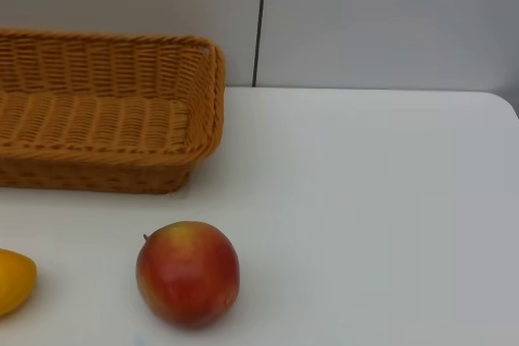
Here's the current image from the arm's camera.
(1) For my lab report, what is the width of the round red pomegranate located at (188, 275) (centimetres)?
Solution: about 7.3 centimetres
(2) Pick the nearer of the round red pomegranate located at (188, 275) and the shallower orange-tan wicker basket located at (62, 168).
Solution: the round red pomegranate
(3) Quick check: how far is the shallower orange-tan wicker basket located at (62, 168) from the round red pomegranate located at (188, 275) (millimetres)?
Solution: about 176 millimetres
